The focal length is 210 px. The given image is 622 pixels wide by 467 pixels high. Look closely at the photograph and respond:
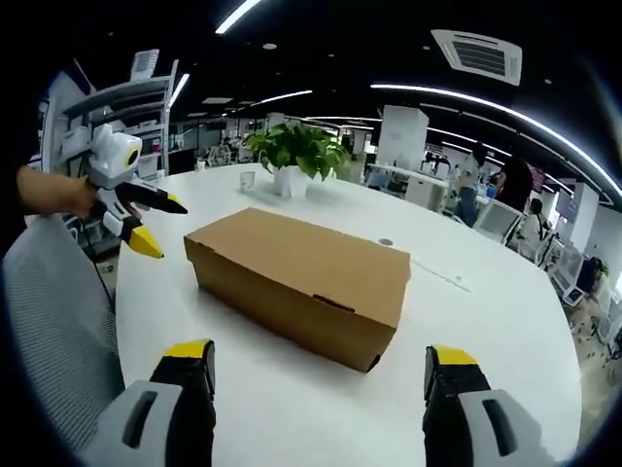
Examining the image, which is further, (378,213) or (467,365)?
(378,213)

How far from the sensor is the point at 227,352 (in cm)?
20.6

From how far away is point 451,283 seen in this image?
1.251 ft

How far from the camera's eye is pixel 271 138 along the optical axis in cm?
66.3

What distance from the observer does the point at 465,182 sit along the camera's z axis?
2.007 metres

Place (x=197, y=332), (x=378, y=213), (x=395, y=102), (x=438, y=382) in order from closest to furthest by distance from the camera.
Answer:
1. (x=438, y=382)
2. (x=197, y=332)
3. (x=378, y=213)
4. (x=395, y=102)

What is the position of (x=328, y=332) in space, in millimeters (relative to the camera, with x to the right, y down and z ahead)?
(8, 83, 197)

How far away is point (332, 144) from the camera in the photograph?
2.309 feet

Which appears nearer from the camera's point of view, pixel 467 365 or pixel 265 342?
pixel 467 365

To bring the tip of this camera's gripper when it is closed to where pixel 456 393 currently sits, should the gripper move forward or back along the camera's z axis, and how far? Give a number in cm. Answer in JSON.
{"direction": "back", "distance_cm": 7.7}

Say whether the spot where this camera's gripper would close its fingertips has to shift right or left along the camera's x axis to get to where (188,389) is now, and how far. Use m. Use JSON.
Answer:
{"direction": "left", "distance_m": 0.065}

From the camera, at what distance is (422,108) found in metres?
4.051

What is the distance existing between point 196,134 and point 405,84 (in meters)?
6.053

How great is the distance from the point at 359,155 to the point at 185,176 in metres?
5.465

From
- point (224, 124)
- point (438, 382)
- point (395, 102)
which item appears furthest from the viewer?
point (224, 124)

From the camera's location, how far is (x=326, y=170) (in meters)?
0.752

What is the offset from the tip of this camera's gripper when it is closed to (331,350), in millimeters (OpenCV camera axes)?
(2, 57, 82)

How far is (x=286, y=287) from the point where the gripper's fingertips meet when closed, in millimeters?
82

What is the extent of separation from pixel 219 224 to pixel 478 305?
512 mm

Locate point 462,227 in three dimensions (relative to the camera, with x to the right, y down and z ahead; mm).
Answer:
(653, -106, 781)

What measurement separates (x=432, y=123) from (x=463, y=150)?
129.0 cm

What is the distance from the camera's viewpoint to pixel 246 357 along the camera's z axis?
20.5 cm

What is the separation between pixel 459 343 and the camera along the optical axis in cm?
23.9

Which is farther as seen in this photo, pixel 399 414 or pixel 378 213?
pixel 378 213

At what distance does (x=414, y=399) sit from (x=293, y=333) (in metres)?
0.166

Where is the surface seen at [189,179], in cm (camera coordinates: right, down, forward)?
(-82.1, -44.2, 103.8)

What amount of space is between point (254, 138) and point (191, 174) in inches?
33.31
